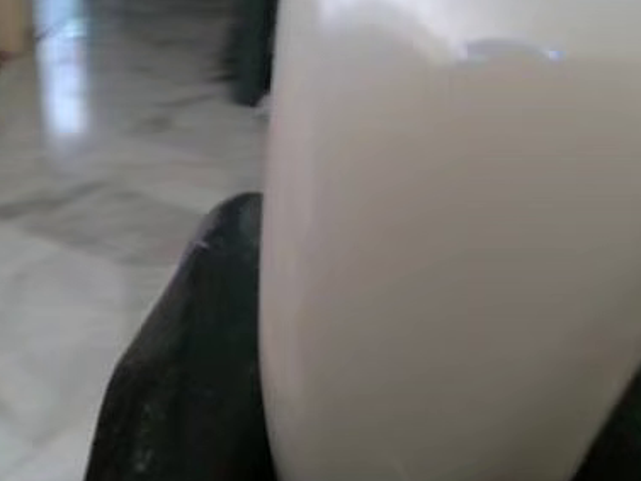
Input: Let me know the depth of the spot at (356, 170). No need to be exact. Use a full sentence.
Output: Looking through the camera, the spot at (356, 170) is about 7 cm away.
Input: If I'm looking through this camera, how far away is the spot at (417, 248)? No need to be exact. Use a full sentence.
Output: The camera's distance to the spot at (417, 248) comes out to 7 cm.
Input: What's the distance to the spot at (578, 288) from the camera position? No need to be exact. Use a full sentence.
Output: Along the camera's viewing axis, the spot at (578, 288) is 7 cm out.
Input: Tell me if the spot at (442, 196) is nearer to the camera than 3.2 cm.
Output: nope
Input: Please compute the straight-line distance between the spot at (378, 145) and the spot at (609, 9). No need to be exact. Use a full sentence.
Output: The spot at (378, 145) and the spot at (609, 9) sit about 2 cm from each other.
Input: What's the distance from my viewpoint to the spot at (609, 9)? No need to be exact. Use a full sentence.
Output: The picture puts the spot at (609, 9) at a depth of 6 cm.
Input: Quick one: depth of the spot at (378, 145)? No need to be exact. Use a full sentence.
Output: The camera sees the spot at (378, 145) at a depth of 6 cm.
